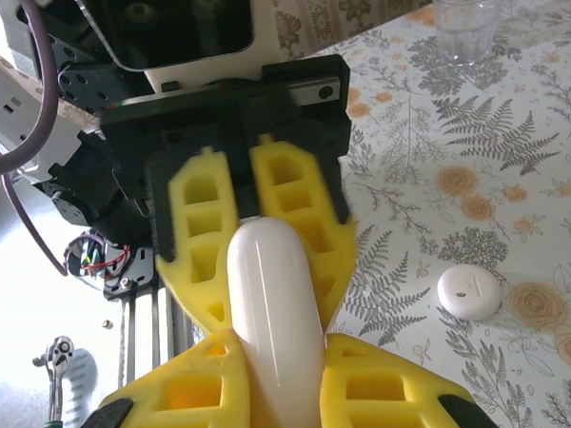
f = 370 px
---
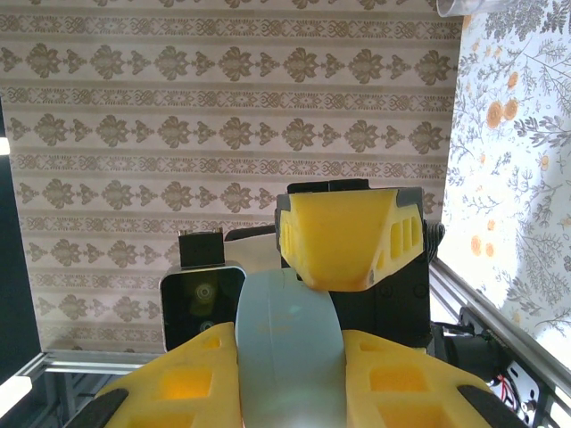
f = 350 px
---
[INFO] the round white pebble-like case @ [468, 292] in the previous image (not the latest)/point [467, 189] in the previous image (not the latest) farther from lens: Point [467, 189] in the previous image (not the latest)
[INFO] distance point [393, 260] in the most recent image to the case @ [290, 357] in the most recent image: 0.04 m
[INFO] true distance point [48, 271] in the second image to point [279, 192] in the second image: 0.60 m
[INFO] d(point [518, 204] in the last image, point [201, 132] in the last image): 0.60 m
